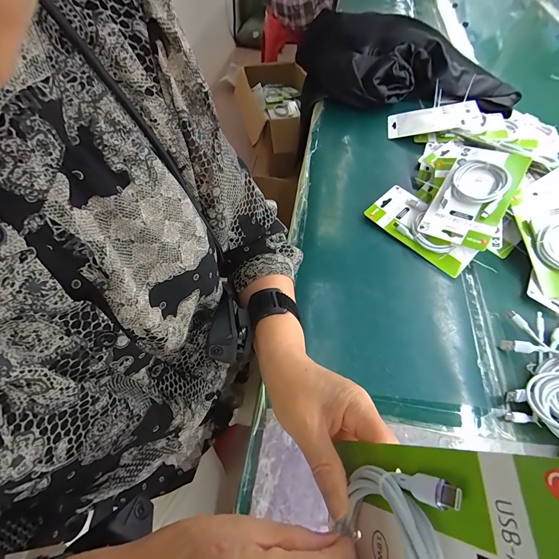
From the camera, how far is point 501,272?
1.543 feet

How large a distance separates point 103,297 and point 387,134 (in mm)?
704

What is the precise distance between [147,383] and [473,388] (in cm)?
37.8

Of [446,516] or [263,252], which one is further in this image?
[263,252]

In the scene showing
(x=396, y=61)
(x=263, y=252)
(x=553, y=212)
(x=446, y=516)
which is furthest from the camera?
(x=396, y=61)

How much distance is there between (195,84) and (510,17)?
1.999m

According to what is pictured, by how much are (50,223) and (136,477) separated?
264 millimetres

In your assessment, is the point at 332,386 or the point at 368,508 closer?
the point at 368,508

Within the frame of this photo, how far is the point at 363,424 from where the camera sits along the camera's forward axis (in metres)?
0.193

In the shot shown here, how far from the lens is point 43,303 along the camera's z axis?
0.517 ft

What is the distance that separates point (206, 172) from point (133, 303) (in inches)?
4.95

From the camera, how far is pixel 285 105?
1.701 meters

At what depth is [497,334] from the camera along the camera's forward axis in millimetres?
405

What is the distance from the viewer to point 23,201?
15.1 centimetres

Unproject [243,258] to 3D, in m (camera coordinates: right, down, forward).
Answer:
(-0.041, -0.024, 0.339)

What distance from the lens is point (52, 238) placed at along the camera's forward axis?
0.165 m

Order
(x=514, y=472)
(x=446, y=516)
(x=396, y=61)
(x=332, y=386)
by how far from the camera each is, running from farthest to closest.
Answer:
(x=396, y=61) > (x=332, y=386) > (x=446, y=516) > (x=514, y=472)

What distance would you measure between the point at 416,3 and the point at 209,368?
1.692 m

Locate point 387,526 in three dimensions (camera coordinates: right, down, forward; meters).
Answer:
(0.058, 0.132, 0.159)

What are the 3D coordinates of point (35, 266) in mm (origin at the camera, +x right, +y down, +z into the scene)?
(-128, -7, 155)

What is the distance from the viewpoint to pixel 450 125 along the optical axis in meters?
0.638

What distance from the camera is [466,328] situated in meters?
0.417

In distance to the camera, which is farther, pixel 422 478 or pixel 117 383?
pixel 117 383
